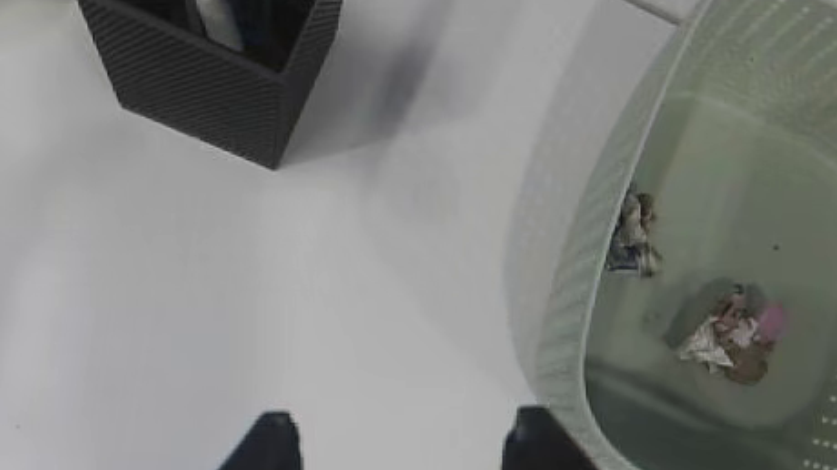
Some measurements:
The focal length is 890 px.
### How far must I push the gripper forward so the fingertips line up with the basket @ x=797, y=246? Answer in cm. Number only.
27.1

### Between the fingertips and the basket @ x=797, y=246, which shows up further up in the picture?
the basket @ x=797, y=246

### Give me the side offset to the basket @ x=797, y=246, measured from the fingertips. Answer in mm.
right: 188

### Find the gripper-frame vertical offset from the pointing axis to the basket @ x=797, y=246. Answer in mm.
down: 97

